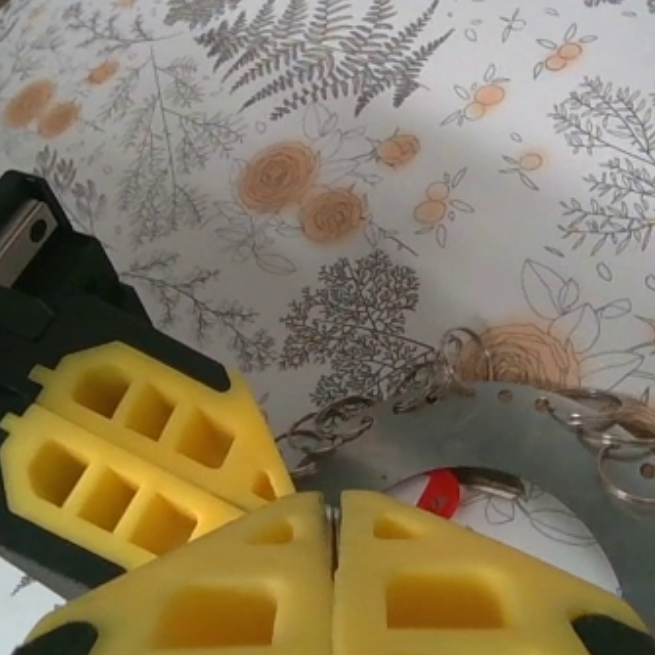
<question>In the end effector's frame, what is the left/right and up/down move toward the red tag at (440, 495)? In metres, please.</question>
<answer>right 0.034 m, then down 0.091 m</answer>
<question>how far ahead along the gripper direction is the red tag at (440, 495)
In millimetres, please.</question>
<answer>~101 mm</answer>
